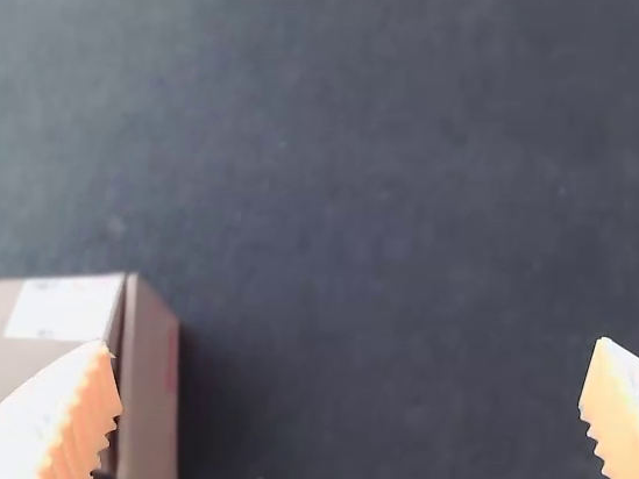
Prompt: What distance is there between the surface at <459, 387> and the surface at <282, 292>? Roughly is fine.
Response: 136 mm.

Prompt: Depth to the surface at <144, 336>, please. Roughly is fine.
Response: 363 mm.

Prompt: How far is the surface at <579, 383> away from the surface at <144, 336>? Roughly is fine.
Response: 280 mm.

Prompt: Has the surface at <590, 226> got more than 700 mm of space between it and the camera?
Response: No.

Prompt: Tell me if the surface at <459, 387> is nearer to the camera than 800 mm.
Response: Yes.

